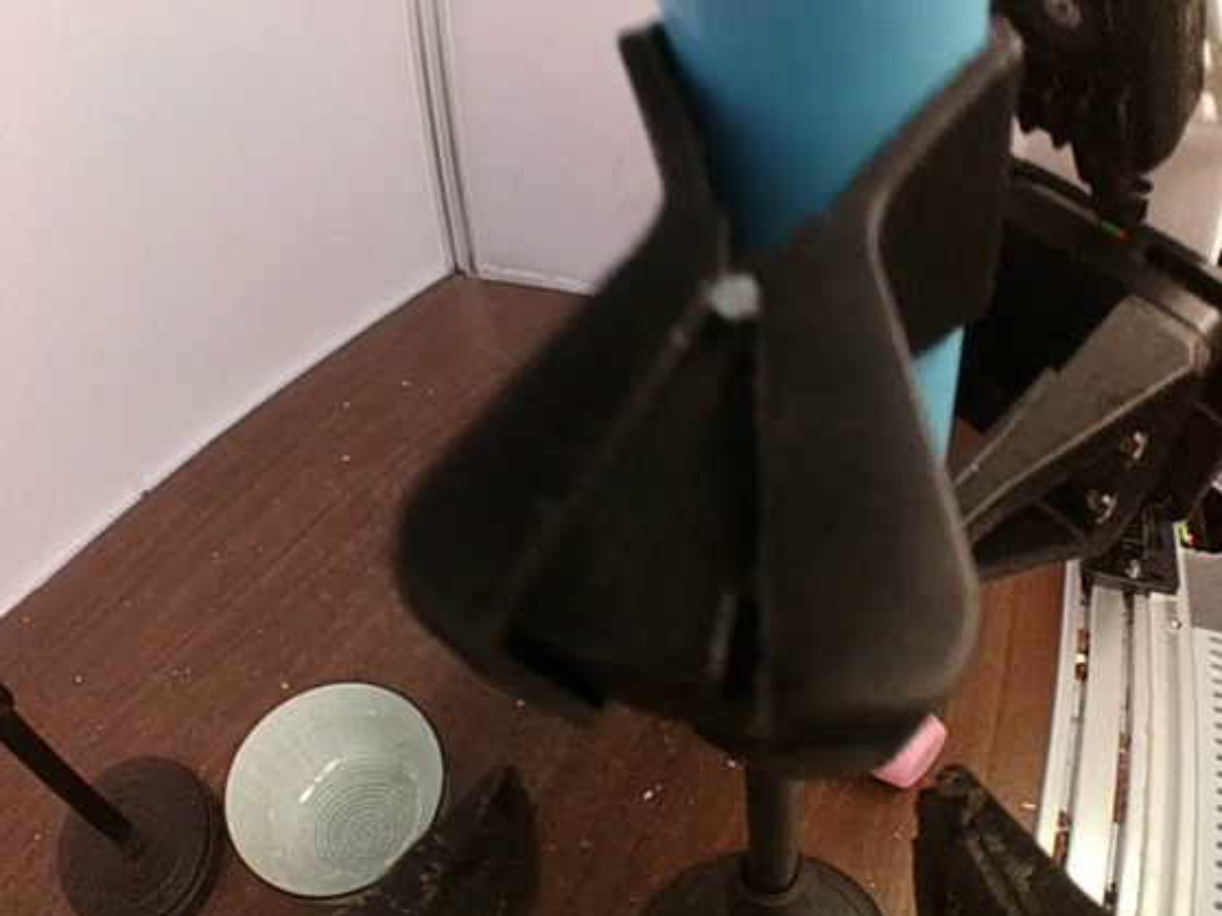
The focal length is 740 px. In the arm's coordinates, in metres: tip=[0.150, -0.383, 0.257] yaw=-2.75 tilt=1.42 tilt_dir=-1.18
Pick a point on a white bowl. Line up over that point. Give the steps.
White bowl: pixel (333, 790)
Spot straight below the gripper: (726, 806)
Error right in the picture ~ -0.193 m
Error up in the picture ~ 0.100 m
Picture right, in the arm's axes = (cos(yaw), sin(yaw)) = (cos(-2.75), sin(-2.75)) = (-0.924, -0.382)
Picture up, in the arm's axes = (-sin(yaw), cos(yaw)) = (0.382, -0.924)
Move = error right * picture right + error up * picture up = -0.193 * (-0.924, -0.382) + 0.100 * (0.382, -0.924) = (0.217, -0.019) m
Target = tip + move = (0.150, -0.383) + (0.217, -0.019) = (0.367, -0.402) m
Distance to move = sqrt(0.217**2 + (-0.019)**2) = 0.218 m
Lined up already (within 0.02 m)? 0.218 >= 0.02, so no
